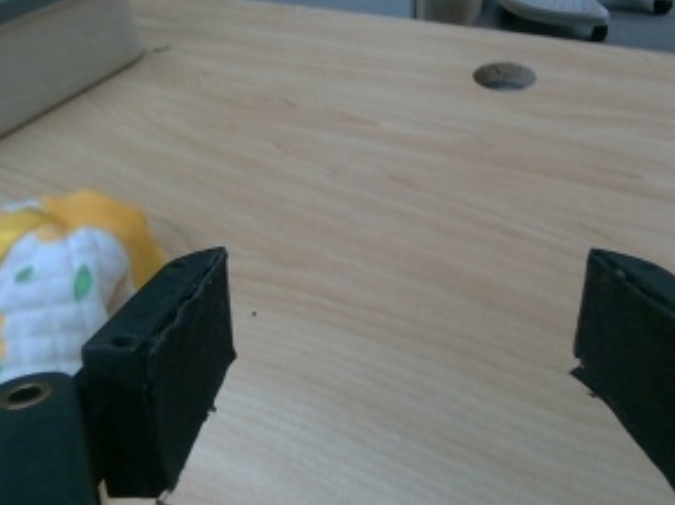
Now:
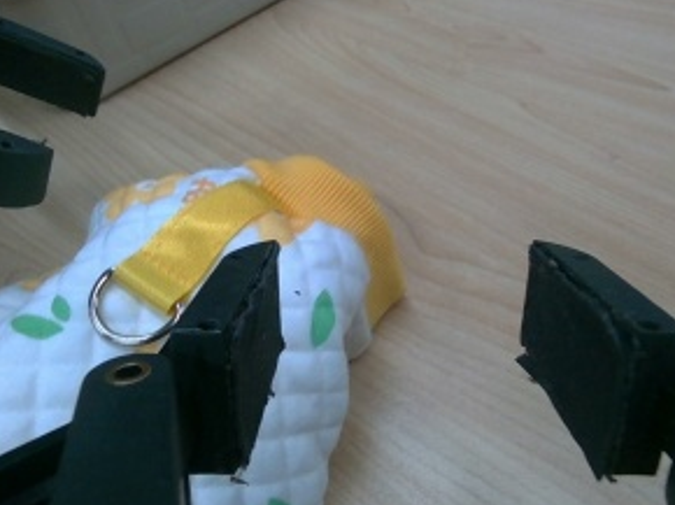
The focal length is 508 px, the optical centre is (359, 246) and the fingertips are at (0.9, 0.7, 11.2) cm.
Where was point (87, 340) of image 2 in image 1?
out of view
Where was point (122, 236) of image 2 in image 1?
out of view
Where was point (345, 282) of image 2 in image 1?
[102, 260]
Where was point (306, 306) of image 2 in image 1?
[68, 275]
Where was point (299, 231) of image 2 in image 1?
[69, 233]
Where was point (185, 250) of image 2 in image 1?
out of view
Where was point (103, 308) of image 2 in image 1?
out of view
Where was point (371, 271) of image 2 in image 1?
[128, 255]
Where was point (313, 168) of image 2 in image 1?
[89, 197]
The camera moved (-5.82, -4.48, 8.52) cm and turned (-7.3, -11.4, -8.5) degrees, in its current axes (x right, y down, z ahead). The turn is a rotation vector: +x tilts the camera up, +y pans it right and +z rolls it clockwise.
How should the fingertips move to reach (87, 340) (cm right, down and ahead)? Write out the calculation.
Match in image 1: out of view, so can't triangulate
Depth by eye: about 12.7 cm
Right of the camera = (x - centre x) * depth / focal length = (87 - 359) * 12.7 / 508 = -6.8 cm
Down from the camera = (y - centre y) * depth / focal length = (340 - 246) * 12.7 / 508 = 2.4 cm
From the fingertips = (right, down, depth) - fingertips = (-6.8, 2.4, 12.7) - (0.9, 0.7, 11.2) = (-7.7, 1.7, 1.5) cm
Is that point where the fingertips would close? no
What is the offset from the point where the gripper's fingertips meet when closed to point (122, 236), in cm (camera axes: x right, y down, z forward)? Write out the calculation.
Match in image 1: out of view, so can't triangulate
Depth by eye: about 14.3 cm
Right of the camera = (x - centre x) * depth / focal length = (122 - 359) * 14.3 / 508 = -6.7 cm
Down from the camera = (y - centre y) * depth / focal length = (236 - 246) * 14.3 / 508 = -0.3 cm
From the fingertips = (right, down, depth) - fingertips = (-6.7, -0.3, 14.3) - (0.9, 0.7, 11.2) = (-7.6, -1.0, 3.1) cm
Is that point where the fingertips would close? no
